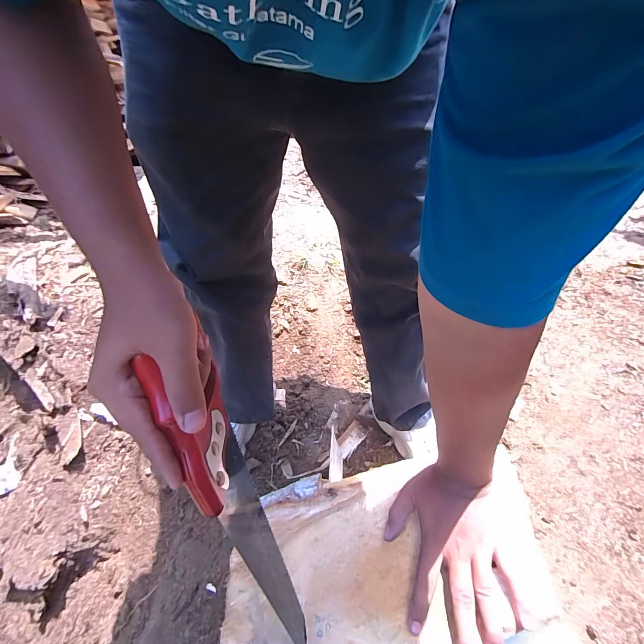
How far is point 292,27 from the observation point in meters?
0.207

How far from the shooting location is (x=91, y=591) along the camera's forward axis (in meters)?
0.729

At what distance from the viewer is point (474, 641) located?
32.6 cm

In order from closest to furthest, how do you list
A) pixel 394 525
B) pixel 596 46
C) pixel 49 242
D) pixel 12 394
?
1. pixel 596 46
2. pixel 394 525
3. pixel 12 394
4. pixel 49 242

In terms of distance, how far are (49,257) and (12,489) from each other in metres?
0.663

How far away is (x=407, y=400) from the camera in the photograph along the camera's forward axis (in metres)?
0.674

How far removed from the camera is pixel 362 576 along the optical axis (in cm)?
39.1

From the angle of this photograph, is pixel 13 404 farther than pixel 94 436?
Yes

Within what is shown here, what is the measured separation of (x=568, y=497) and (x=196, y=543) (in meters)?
0.747

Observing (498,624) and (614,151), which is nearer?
(614,151)

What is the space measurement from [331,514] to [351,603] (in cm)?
9.5

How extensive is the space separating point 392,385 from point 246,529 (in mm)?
432

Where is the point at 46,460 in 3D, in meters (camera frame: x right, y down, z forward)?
(-0.609, 0.306, 0.744)

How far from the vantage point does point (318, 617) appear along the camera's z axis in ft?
1.240

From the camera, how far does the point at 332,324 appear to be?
920mm

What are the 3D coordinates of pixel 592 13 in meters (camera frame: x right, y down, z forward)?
(0.088, -0.100, 0.109)

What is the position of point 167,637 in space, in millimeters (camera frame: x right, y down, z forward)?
(-296, 607, 639)

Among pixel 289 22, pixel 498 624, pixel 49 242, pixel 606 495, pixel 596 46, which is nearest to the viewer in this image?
pixel 596 46

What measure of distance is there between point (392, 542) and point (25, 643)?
2.919 feet

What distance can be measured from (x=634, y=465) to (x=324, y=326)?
71.3 cm

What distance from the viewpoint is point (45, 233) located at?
119.5 centimetres

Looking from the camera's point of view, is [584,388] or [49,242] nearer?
[584,388]

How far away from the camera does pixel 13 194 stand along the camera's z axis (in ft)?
4.120
